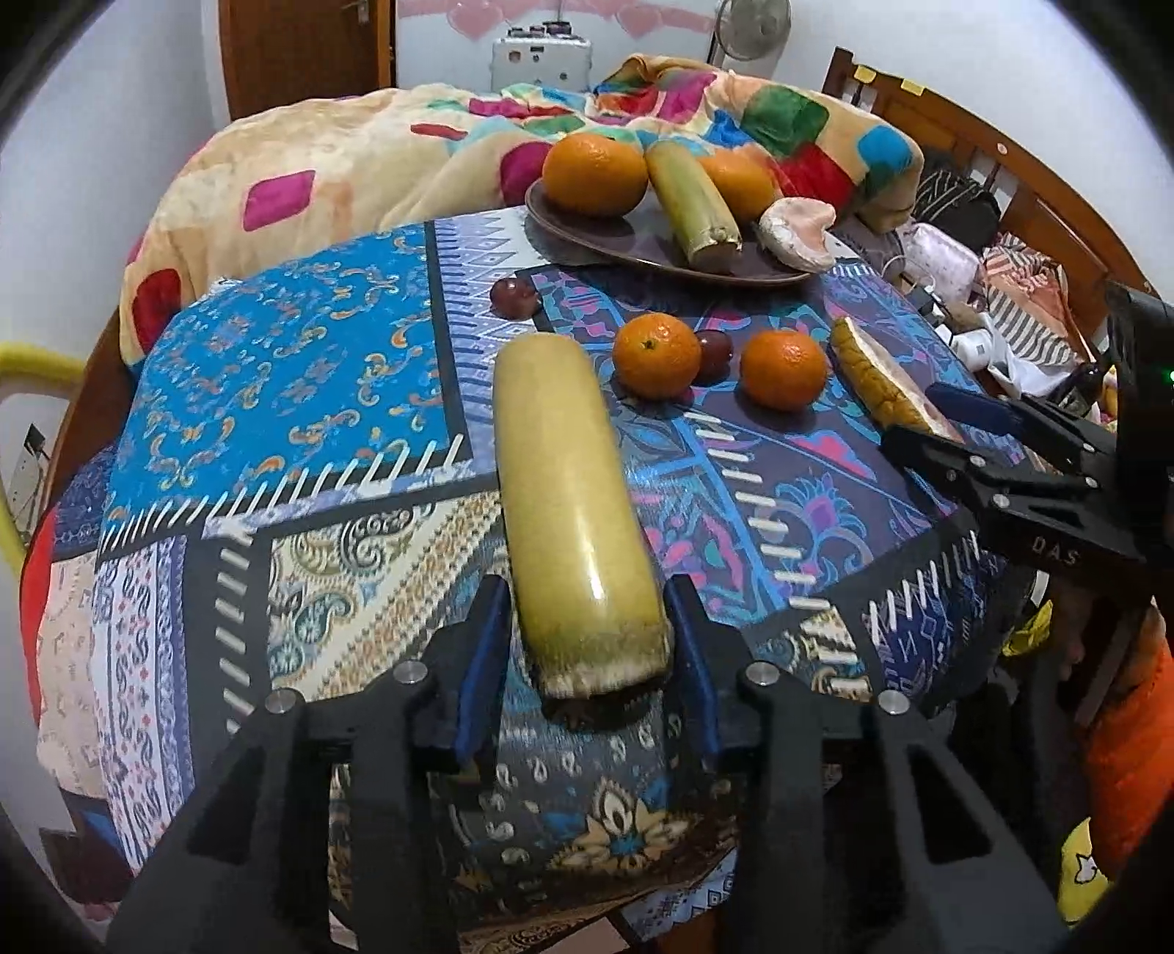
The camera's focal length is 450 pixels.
<question>Does the width of the small orange at (654, 349) exceed 0.01 meters?</question>
<answer>yes</answer>
<question>With respect to the small orange at (654, 349), where is the purple plate at (642, 240) in depth from the camera: closer or farther?</question>
<answer>farther</answer>
